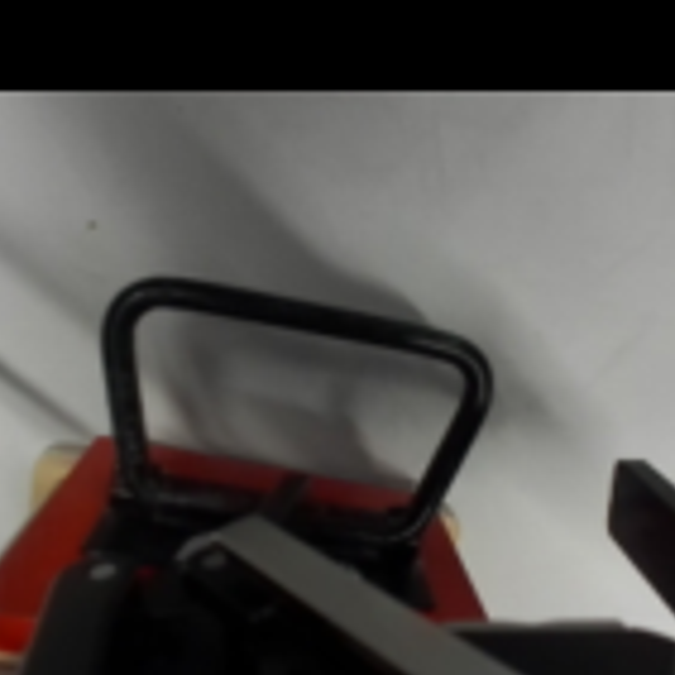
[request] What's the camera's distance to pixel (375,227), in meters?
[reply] 0.194
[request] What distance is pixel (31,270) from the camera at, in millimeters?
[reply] 188
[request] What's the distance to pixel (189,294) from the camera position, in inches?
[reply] 5.9
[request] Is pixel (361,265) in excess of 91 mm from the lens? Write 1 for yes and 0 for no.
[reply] 1
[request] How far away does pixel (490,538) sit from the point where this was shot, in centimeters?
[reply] 22.4
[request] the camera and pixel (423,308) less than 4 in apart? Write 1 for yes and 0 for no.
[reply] 0
